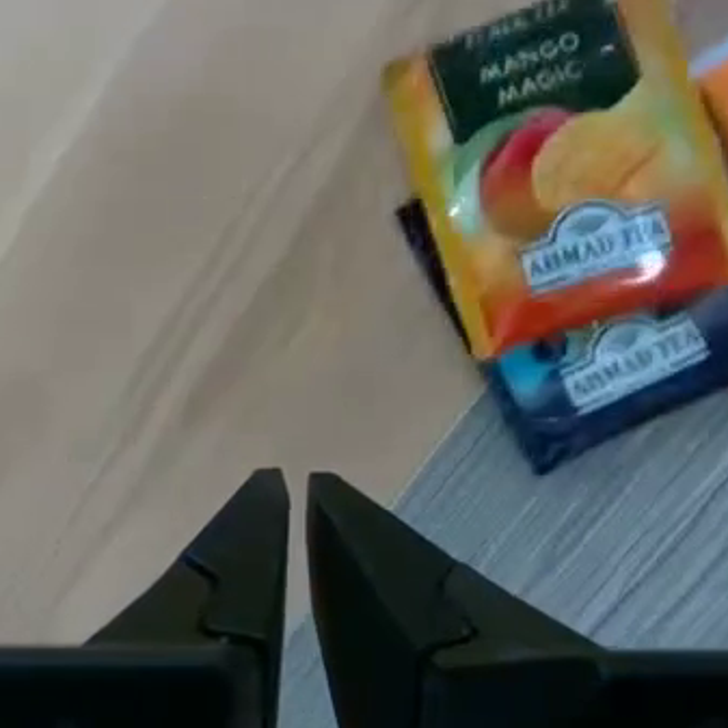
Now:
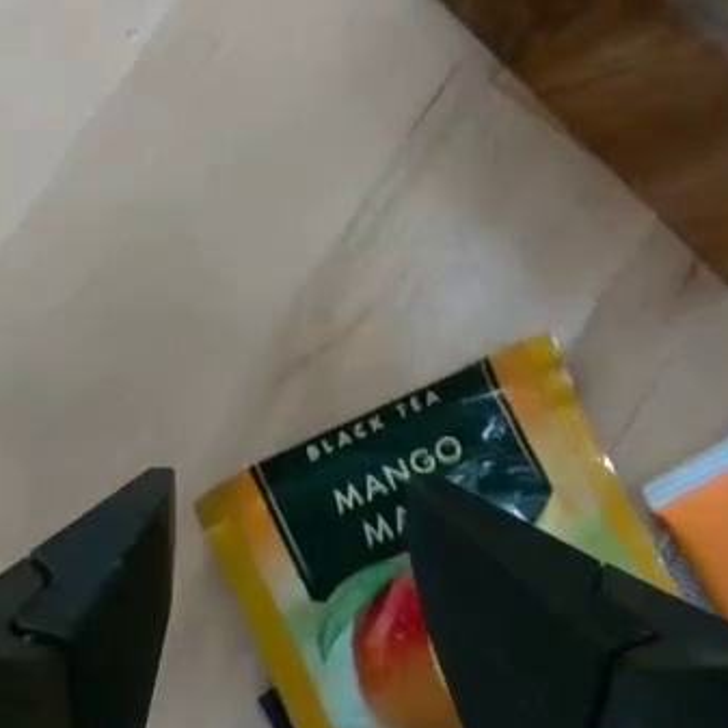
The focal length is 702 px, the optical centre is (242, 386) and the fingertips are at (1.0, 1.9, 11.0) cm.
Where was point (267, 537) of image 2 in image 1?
[428, 100]
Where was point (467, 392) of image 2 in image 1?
out of view
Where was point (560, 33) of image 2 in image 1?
out of view
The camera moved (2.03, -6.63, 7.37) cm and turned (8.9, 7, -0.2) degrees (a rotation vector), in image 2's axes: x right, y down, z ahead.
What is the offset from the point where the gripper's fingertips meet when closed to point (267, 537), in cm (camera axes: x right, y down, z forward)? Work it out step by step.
In image 1: (428, 100)
Lens distortion: small
With the camera's turn undone = (428, 100) rotated by (-8.9, -7, 0.2) degrees = (333, 226)
Shift in y = 226 - 537 = -311 px
Pixels from centre = 226 - 386 = -160 px
Depth = (focal length × move down - pixels from centre × move ahead) / shift = (702 × (-6.63) - (-160) × 7.37) / (-311) = (-4654.26 - (-1179.2)) / (-311) = -3475.06 / (-311) = 11.2 cm
Right of the camera = (x - centre x) × depth / focal length = (267 - 242) × 11.2 / 702 = 0.4 cm
Down from the camera = (y - centre y) × depth / focal length = (537 - 386) × 11.2 / 702 = 2.4 cm
Offset = (right, down, depth) - fingertips = (0.4, 2.4, 11.2) - (1.0, 1.9, 11.0) = (-0.6, 0.5, 0.2) cm
Would closing now pinch that exact spot? yes
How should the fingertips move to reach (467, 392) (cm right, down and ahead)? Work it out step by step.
In image 1: out of view, so can't triangulate
Depth by eye ≈ 11.3 cm
Right of the camera = (x - centre x) × depth / focal length = (467 - 242) × 11.3 / 702 = 3.6 cm
Down from the camera = (y - centre y) × depth / focal length = (392 - 386) × 11.3 / 702 = 0.1 cm
Offset = (right, down, depth) - fingertips = (3.6, 0.1, 11.3) - (1.0, 1.9, 11.0) = (2.6, -1.8, 0.3) cm
Would closing now pinch that exact spot? maybe
